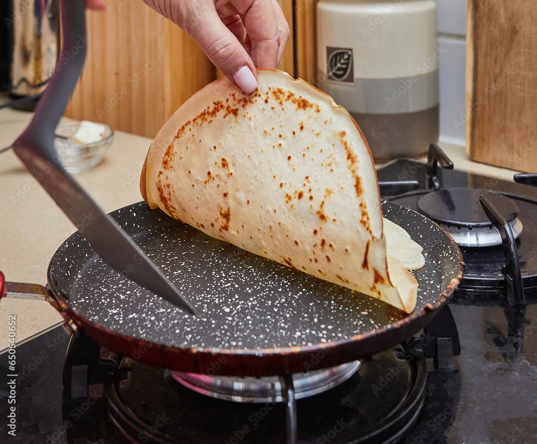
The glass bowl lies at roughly 34 in from the camera.
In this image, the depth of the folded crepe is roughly 21 in.
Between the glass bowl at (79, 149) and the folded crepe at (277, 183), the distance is 16 in.
